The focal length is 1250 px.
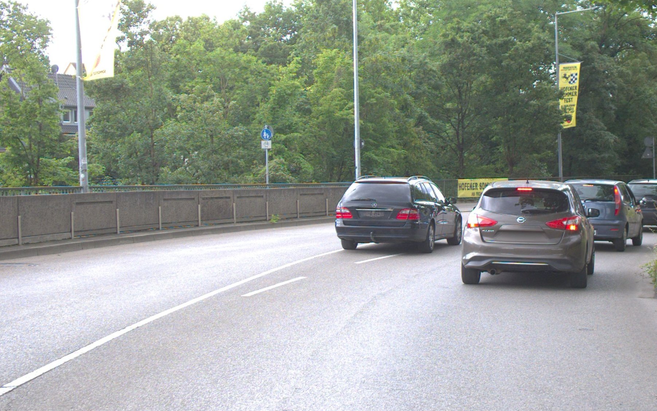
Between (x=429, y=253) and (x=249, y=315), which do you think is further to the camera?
(x=429, y=253)

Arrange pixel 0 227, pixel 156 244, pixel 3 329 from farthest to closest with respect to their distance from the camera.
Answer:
pixel 156 244
pixel 0 227
pixel 3 329

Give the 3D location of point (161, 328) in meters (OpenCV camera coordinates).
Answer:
(-1.69, 1.23, 12.60)

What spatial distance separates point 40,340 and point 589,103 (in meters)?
66.4

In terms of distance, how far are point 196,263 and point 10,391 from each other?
12.3m

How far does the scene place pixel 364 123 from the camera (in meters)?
53.4

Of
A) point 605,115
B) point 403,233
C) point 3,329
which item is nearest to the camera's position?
point 3,329

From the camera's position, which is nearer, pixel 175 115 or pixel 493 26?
pixel 175 115

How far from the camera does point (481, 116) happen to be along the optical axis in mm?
73740

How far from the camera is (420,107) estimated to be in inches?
2353

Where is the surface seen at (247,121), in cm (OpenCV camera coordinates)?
(-371, -380, 5692)

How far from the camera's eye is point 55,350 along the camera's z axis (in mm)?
10906

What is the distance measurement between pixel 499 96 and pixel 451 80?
20.0ft

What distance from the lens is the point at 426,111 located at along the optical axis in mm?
60313

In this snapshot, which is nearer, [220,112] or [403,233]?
[403,233]

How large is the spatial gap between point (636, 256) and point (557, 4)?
52833mm

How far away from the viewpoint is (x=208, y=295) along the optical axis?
15944mm

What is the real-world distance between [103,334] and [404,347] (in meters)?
2.90

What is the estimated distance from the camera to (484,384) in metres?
9.61

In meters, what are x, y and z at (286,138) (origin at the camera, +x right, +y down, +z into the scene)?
(-1.77, -2.79, 52.49)

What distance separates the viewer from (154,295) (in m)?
15.8

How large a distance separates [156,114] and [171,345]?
3501 centimetres

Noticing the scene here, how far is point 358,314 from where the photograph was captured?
14.0 m
